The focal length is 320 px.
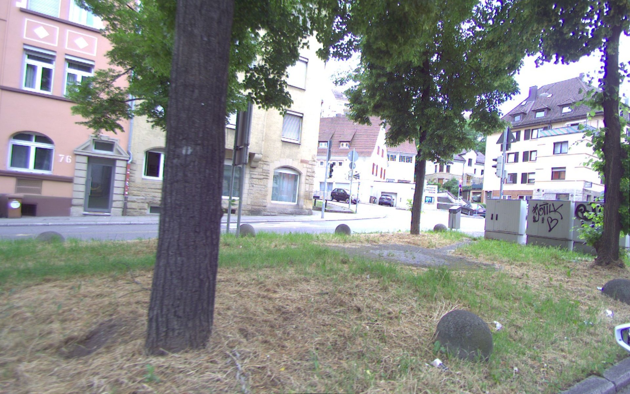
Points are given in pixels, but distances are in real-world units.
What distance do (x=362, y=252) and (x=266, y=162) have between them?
13.1 m

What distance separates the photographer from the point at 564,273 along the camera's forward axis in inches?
228

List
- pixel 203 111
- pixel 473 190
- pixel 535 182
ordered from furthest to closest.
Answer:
pixel 473 190 → pixel 535 182 → pixel 203 111

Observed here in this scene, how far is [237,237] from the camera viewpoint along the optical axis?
703 cm

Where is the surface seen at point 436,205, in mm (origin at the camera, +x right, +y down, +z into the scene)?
(16522, 780, 44851)

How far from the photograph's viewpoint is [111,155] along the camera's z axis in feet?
48.7

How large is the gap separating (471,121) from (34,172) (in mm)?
16727

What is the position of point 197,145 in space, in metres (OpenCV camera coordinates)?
(-0.89, -0.39, 2.40)

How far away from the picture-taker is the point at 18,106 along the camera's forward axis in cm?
1323

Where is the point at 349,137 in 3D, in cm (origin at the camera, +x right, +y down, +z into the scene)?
(475, -882, 4752)

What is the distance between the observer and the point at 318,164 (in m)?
48.2

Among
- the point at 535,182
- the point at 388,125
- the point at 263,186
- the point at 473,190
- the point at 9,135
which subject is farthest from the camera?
the point at 473,190

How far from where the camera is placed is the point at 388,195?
4194cm

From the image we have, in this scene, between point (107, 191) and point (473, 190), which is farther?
point (473, 190)

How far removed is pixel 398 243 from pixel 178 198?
22.9 ft

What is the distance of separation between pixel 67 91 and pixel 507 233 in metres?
12.0

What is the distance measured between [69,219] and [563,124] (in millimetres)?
51721

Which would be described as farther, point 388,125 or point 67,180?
point 67,180

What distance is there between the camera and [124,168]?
49.5 feet

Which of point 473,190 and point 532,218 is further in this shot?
point 473,190

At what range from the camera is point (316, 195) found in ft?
86.0

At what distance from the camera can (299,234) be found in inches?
331

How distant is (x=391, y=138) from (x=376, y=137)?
38.4 m
